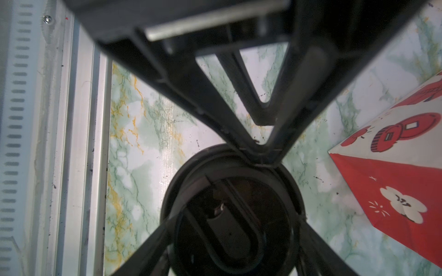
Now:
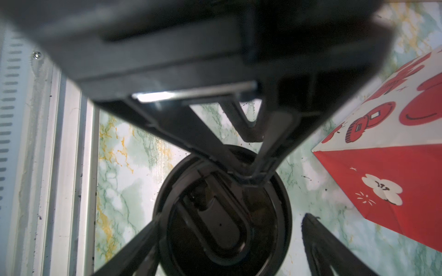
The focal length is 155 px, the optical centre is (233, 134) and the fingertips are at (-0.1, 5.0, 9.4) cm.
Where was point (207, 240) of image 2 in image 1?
[215, 248]
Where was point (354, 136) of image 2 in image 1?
[383, 145]
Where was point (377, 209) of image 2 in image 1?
[390, 221]
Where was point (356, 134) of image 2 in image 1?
[386, 144]
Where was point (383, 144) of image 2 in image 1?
[420, 163]
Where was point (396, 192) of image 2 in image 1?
[418, 210]
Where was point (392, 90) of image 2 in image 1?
[435, 99]
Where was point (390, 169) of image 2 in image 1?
[419, 188]
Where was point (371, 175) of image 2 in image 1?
[393, 188]
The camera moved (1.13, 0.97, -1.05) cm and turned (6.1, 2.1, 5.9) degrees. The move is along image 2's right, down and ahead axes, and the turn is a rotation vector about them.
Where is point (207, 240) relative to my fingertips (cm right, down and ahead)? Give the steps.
In image 1: (215, 248)
Lens distortion: small
Without the rotation = (215, 248) rotated by (-6.1, -2.1, -5.9) degrees = (221, 278)
Parallax in y = 278 - 240 = 38 px
Pixels from centre = 278 - 134 = 144 px
Depth = (focal length · move down - pixels from centre · move ahead) / parallax = (155 · 0.97 - 144 · (-1.05)) / 38 = (150.35 - (-151.2)) / 38 = 301.55 / 38 = 7.9 cm
Right of the camera ≈ -1.3 cm
Down from the camera ≈ 5.1 cm
Offset = (right, down, depth) - fingertips = (-1.3, 5.1, 7.9) - (-0.1, 5.0, 9.4) = (-1.2, 0.1, -1.5) cm
Between the fingers? yes
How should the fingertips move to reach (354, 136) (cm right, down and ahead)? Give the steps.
In image 1: (383, 145)
Lens distortion: small
Without the rotation = (383, 145) rotated by (-6.1, -2.1, -5.9) degrees = (375, 146)
Parallax in x = 375 - 354 = 21 px
Pixels from centre = 375 - 233 = 142 px
Depth = (focal length · move right - pixels from centre · move ahead) / parallax = (155 · 1.13 - 142 · (-1.05)) / 21 = (175.15 - (-149.1)) / 21 = 324.25 / 21 = 15.4 cm
Right of the camera = (x - centre x) · depth / focal length = (354 - 233) · 15.4 / 155 = 12.0 cm
Down from the camera = (y - centre y) · depth / focal length = (136 - 134) · 15.4 / 155 = 0.2 cm
Offset = (right, down, depth) - fingertips = (12.0, 0.2, 15.4) - (-0.1, 5.0, 9.4) = (12.1, -4.8, 6.0) cm
Between the fingers? no
